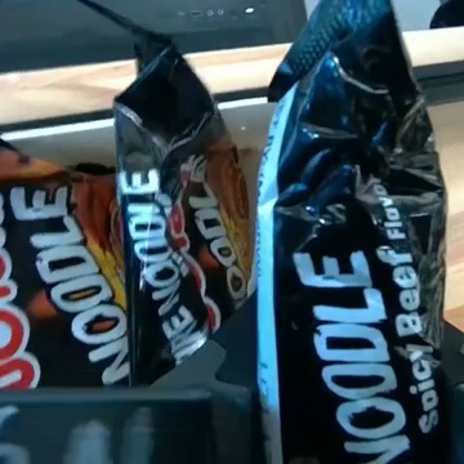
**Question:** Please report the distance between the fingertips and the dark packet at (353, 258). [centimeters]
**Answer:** 5.1 centimeters from the fingertips.

